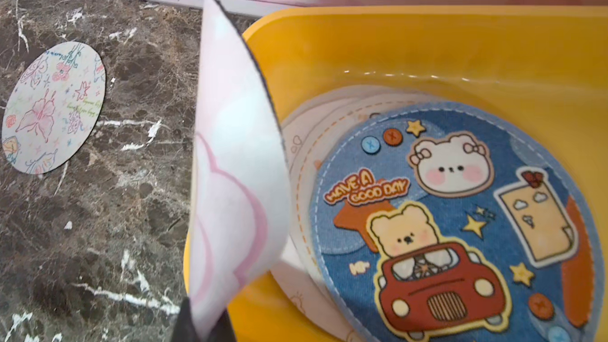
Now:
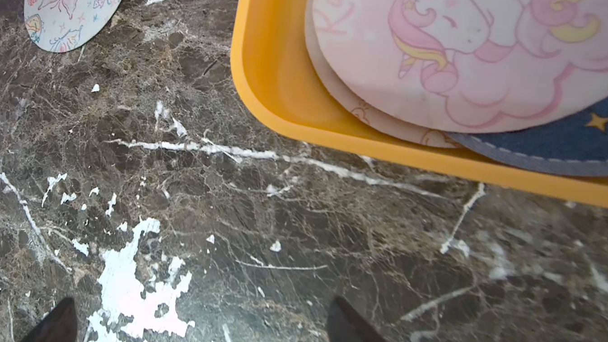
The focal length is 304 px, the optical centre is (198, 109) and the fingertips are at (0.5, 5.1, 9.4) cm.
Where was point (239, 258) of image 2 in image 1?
out of view
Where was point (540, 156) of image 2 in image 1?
out of view
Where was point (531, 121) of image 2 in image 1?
[429, 340]
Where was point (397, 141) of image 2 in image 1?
[326, 335]
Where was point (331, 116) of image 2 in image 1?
[277, 304]
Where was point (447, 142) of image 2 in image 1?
out of view
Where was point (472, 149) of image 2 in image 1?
out of view
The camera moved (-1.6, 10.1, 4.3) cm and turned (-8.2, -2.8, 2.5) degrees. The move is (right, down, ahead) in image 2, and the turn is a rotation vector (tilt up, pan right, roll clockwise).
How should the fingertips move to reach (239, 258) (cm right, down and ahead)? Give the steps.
Match in image 1: out of view, so can't triangulate
Estimated depth: about 23.8 cm
Right of the camera: about 3.2 cm
Down from the camera: about 10.9 cm
Offset = (right, down, depth) - fingertips = (3.2, 10.9, 23.8) - (0.5, 5.1, 9.4) = (2.7, 5.8, 14.4) cm
Between the fingers? no
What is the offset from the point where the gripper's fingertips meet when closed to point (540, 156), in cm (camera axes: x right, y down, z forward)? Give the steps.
Match in image 1: out of view, so can't triangulate
Estimated depth: about 16.8 cm
Right of the camera: about 19.0 cm
Down from the camera: about 2.4 cm
Offset = (right, down, depth) - fingertips = (19.0, 2.4, 16.8) - (0.5, 5.1, 9.4) = (18.5, -2.7, 7.4) cm
Between the fingers? no
